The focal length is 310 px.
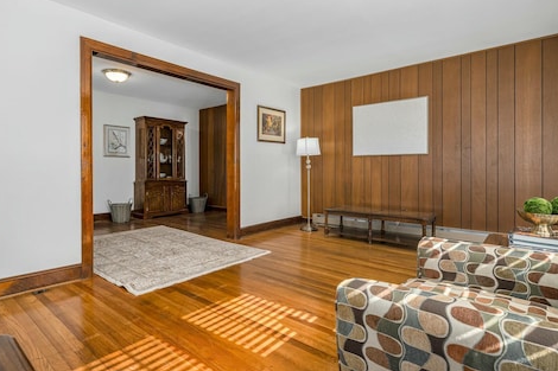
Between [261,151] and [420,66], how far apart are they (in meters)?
2.54

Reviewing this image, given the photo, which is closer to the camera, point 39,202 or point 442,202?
point 39,202

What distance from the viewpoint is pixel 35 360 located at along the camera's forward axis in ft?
5.21

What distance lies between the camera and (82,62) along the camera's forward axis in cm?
263

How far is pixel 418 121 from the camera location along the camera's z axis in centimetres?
446

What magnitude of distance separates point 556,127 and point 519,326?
12.7ft

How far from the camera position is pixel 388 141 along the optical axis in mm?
4709

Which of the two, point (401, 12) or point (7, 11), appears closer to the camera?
point (7, 11)

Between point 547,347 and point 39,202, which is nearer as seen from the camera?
point 547,347

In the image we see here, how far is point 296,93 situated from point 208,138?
9.18ft

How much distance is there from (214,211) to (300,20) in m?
5.05

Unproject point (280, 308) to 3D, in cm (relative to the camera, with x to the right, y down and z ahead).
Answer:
(0, 89, 231)

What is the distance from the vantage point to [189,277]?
2.82 m

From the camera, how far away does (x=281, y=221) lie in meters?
5.32

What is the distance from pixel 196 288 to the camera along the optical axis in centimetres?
262

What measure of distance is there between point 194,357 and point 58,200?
1.86m

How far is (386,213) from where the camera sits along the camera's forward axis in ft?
14.0

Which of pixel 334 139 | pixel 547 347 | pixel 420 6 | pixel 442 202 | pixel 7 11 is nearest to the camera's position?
pixel 547 347

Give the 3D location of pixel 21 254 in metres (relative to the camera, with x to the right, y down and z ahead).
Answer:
(-2.07, 0.55, 2.37)

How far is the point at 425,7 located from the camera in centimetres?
283

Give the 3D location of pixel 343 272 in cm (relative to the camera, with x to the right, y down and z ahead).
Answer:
(61, 83, 313)

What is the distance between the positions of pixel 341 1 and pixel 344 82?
2.52 meters

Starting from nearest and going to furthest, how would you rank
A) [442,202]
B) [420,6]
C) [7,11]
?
[7,11] → [420,6] → [442,202]
